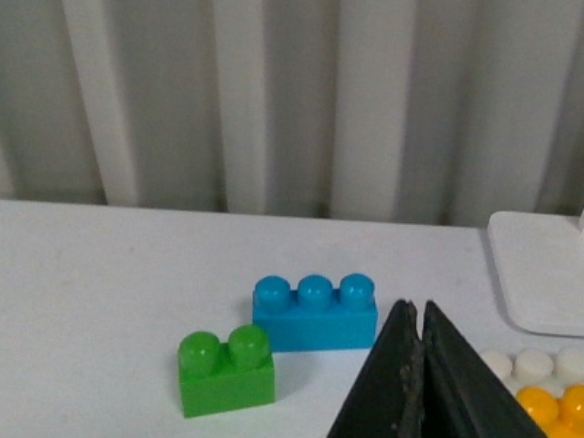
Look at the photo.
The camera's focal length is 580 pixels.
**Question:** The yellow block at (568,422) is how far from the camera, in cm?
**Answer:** It's roughly 34.0 centimeters from the lens.

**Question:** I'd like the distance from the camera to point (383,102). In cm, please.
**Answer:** Roughly 58.7 centimeters.

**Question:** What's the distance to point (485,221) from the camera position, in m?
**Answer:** 0.664 meters, roughly.

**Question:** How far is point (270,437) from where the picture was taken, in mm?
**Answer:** Close to 403 millimeters.

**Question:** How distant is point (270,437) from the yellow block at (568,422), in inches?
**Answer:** I get 7.6 inches.

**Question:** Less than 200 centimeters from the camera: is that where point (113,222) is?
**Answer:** Yes.

